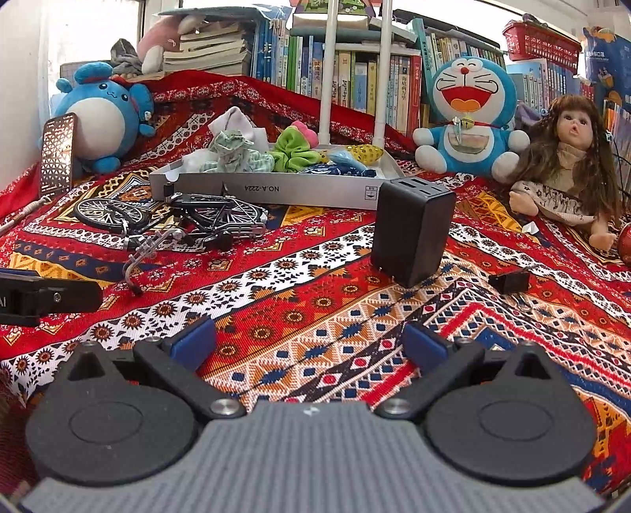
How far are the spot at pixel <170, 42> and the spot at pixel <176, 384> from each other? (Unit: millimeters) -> Around 707 mm
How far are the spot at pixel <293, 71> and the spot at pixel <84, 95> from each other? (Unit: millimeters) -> Around 431 mm
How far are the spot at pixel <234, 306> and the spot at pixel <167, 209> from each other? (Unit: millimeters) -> Around 187 mm
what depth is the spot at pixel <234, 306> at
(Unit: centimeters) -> Around 17.1 cm
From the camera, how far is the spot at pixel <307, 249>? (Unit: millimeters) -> Around 231 mm
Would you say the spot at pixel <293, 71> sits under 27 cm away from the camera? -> Nope
